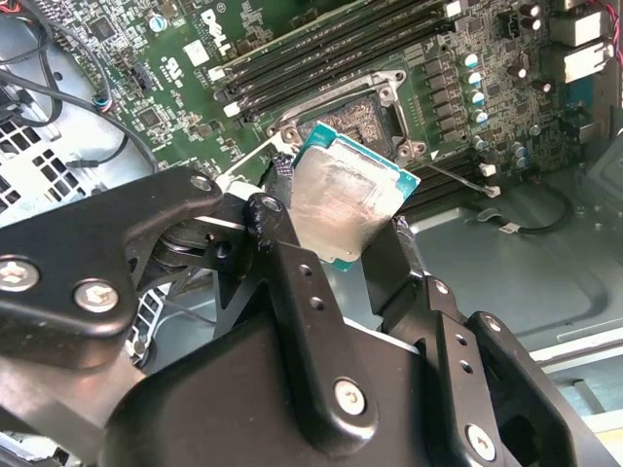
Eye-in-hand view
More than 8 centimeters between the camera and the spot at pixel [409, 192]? Yep.
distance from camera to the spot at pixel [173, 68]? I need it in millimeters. Roughly 251 millimeters.
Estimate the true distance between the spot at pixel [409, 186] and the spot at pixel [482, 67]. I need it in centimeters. About 16.4 centimeters, straight-line.
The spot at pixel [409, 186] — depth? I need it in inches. Its depth is about 5.7 inches.
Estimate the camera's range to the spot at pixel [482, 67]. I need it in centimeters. Estimated at 25.5 centimeters.
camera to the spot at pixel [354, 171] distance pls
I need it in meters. Close to 0.139 meters.
